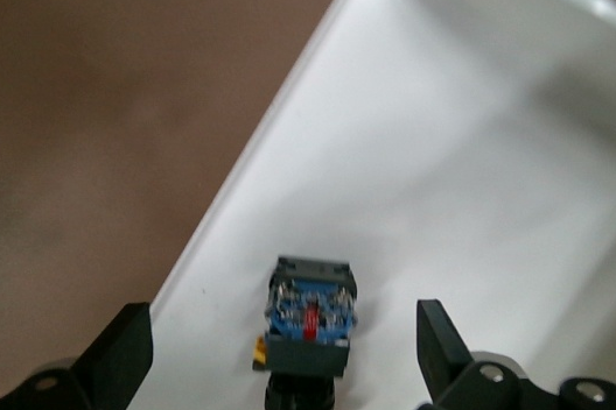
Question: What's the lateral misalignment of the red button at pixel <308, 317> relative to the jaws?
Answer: 0.9 centimeters right

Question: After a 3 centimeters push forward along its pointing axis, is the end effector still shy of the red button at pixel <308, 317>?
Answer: Yep

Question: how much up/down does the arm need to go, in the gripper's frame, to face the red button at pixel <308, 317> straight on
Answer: 3.5 centimeters down

